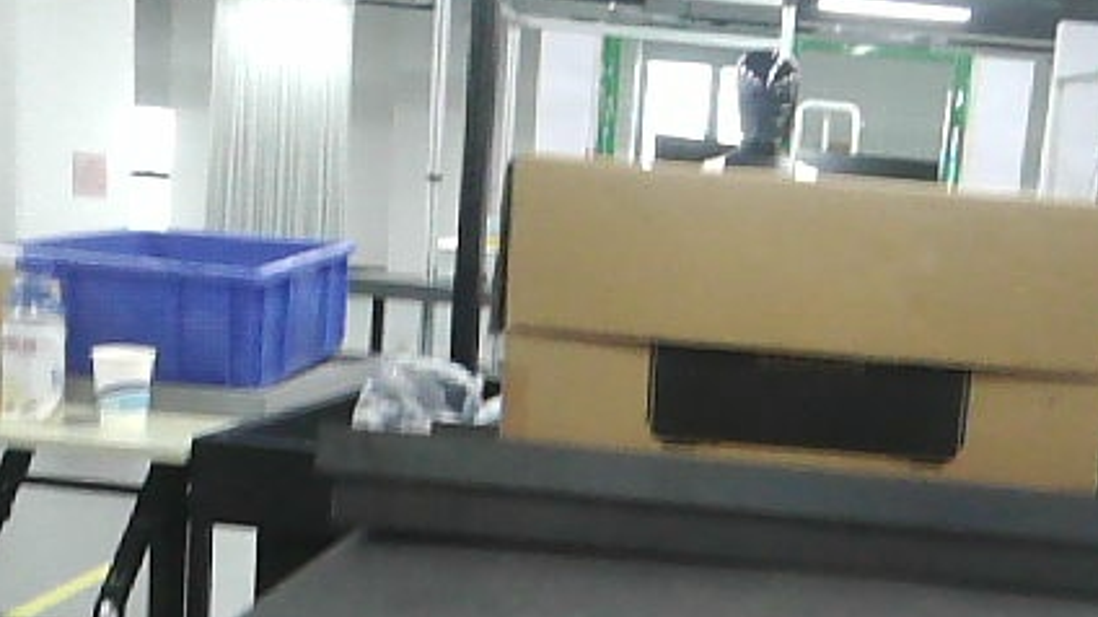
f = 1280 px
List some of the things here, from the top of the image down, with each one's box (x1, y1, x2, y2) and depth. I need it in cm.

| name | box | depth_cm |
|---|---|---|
| blue plastic crate | [21, 231, 352, 386] | 158.0 |
| clear plastic bottle | [0, 272, 65, 420] | 144.6 |
| white paper cup | [91, 345, 155, 430] | 150.1 |
| clear plastic bag | [352, 355, 497, 436] | 153.0 |

